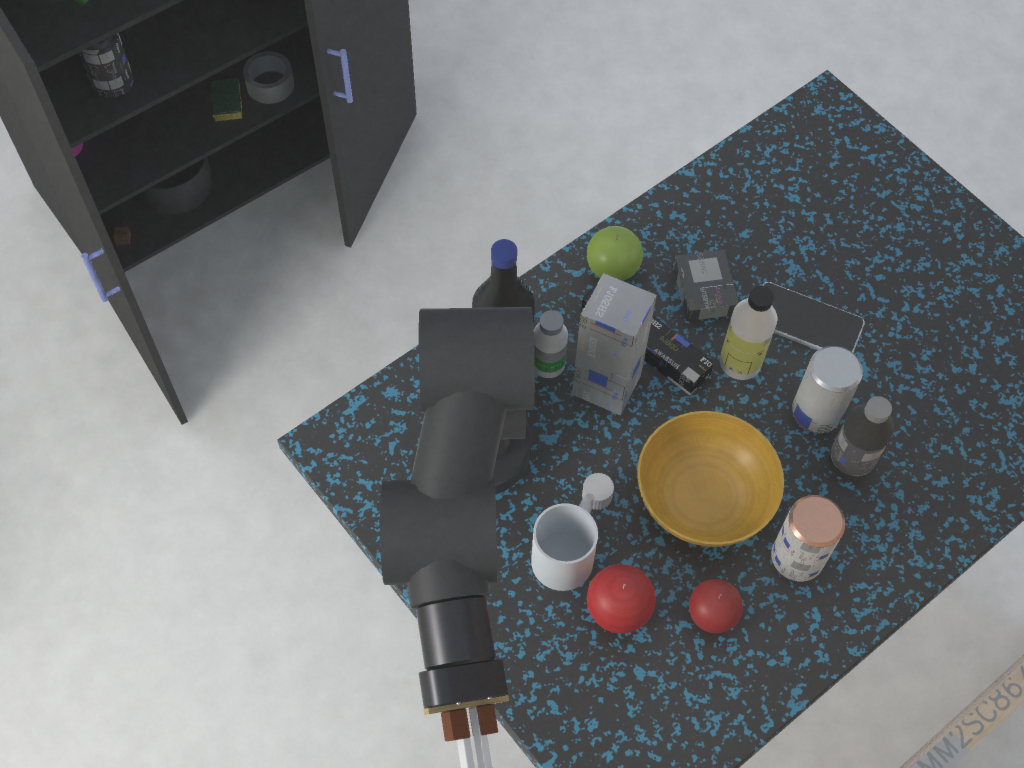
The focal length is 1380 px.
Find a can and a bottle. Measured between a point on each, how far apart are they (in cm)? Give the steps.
Can: pixel (808, 538), depth ≈ 159.9 cm
Bottle: pixel (862, 439), depth ≈ 167.7 cm
Difference in the image plane ≈ 13.9 cm
Depth difference = 167.7 - 159.9 = 7.8 cm
Distance = sqrt(difference in the image plane^2 + depth difference^2) = sqrt(13.9^2 + 7.8^2) = 15.9 cm
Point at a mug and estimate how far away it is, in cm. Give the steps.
Pixel: (564, 543)
Opposite edges: (561, 590), (567, 504)
Size in the image = sqrt((567 - 561)^2 + (590 - 504)^2) = 86 px
Actual size ≈ 10.6 cm
Depth = focal length * actual size / size in the image = 1380 * 10.6 / 86 = 170.1 cm
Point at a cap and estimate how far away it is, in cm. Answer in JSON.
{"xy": [599, 489], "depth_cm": 172.8}
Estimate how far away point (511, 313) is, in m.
1.366
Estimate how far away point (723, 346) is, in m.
1.820
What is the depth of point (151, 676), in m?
2.500
